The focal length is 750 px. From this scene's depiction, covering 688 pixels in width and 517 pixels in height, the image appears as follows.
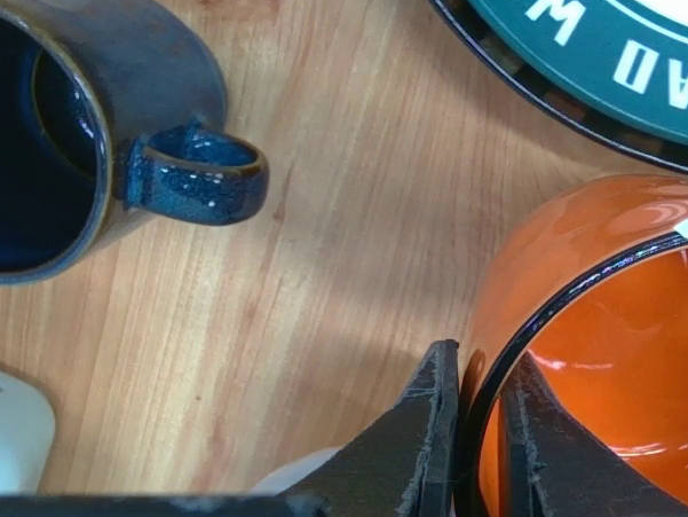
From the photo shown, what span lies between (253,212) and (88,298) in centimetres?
11.9

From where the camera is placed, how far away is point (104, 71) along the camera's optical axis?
0.17 metres

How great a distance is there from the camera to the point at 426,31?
219mm

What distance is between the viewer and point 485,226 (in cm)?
23.5

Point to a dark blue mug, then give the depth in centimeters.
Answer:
(2, 130), 22.3 centimeters

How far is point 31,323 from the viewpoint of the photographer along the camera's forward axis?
0.951 feet

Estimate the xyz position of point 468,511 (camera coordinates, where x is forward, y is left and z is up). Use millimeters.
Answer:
(112, -19, -39)

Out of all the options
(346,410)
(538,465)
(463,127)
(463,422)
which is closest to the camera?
(538,465)

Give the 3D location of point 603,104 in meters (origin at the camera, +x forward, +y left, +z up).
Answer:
(0.170, -0.062, 0.037)

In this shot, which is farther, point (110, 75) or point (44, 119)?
point (44, 119)

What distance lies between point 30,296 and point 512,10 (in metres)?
0.20

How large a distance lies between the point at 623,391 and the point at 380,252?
0.309ft

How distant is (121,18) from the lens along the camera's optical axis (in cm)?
19.1

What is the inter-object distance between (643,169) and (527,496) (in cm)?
16.0

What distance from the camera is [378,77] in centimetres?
22.7

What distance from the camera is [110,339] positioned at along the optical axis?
28.4cm

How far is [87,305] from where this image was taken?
0.28m

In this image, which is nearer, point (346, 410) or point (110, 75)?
point (110, 75)

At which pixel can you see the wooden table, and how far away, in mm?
(329, 250), 251 mm
